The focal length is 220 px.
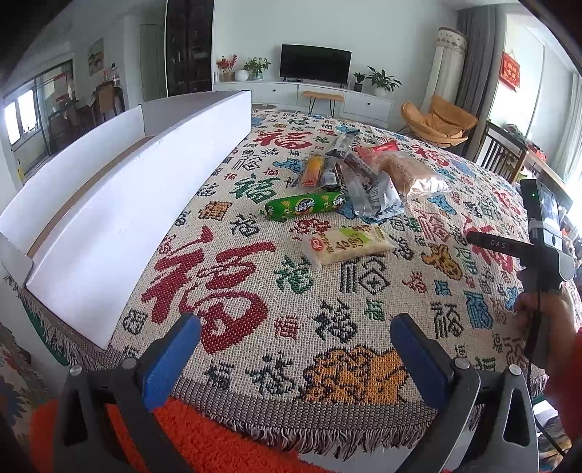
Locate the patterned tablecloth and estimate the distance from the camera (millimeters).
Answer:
[276, 291], 185 millimeters

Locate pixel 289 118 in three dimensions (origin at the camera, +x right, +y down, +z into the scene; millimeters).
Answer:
(-14, -365, 542)

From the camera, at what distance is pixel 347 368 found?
145 mm

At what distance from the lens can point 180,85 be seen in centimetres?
222.5

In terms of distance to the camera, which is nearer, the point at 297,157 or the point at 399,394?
the point at 399,394

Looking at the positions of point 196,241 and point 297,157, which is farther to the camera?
point 297,157

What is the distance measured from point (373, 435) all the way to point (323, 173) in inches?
11.49

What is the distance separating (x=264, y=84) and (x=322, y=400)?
3000mm

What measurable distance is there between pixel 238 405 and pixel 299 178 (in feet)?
0.908

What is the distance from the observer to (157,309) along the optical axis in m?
0.160

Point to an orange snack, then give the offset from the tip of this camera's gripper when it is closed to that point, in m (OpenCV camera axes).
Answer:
[314, 170], offset (0.027, -0.143, 0.160)

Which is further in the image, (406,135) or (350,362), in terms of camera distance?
(406,135)

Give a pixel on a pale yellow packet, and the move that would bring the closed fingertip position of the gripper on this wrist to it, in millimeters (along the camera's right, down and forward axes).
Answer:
(347, 243), offset (51, -41, 77)

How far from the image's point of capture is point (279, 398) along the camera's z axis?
0.127 m

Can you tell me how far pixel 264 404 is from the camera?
4.83 inches

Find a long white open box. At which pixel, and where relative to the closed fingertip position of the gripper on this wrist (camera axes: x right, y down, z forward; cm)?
(120, 204), offset (-13.8, -7.1, 0.5)

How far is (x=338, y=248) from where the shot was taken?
7.99 inches

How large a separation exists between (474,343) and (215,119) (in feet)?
1.362

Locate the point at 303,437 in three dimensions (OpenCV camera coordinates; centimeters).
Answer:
(0.6, 12.3, 11.0)

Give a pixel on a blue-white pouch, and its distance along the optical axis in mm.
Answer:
[378,200], 251 mm

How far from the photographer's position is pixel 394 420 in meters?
0.115

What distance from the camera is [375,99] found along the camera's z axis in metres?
2.122

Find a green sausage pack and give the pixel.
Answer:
[305, 207]
